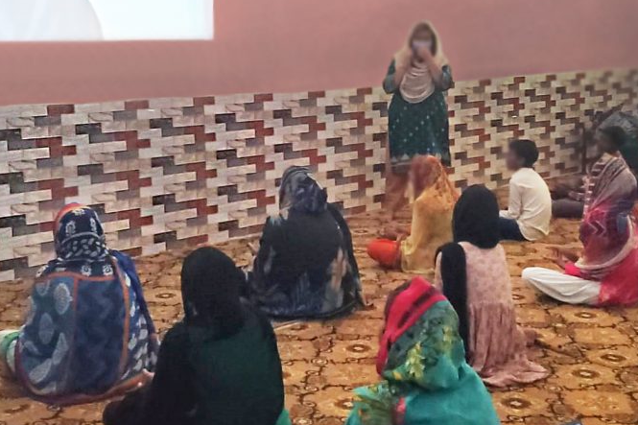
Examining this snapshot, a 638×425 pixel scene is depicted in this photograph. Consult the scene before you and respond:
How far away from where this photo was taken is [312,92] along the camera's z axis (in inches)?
243

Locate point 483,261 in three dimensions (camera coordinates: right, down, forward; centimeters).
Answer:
(65, 19, 335)

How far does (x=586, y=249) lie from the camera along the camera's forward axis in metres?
4.33

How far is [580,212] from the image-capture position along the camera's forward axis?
6429 millimetres

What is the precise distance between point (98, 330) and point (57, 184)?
6.74 ft

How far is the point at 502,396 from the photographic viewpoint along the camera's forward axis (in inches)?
131

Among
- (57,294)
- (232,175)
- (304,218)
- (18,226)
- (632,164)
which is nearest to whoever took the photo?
(57,294)

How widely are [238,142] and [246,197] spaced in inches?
15.4

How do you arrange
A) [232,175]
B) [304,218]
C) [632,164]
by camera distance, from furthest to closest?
[632,164] → [232,175] → [304,218]

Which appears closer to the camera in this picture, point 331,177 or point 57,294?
point 57,294

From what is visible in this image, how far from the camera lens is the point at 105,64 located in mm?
5176

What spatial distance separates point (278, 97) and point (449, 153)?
4.69 feet

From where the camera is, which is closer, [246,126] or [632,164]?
[246,126]

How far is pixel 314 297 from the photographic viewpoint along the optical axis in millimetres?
4146

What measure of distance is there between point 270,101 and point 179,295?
1.84m

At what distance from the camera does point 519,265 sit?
5.15 metres

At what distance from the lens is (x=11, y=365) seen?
3.47 meters

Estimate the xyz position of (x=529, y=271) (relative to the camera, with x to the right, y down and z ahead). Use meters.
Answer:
(1.12, 0.31, 4.51)

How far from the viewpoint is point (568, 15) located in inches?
310

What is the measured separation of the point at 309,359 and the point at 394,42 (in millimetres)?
3573

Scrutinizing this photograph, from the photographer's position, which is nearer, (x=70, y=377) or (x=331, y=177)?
(x=70, y=377)

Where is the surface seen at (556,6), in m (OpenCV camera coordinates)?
(2.19, -1.90, 7.77)

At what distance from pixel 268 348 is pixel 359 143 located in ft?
13.8
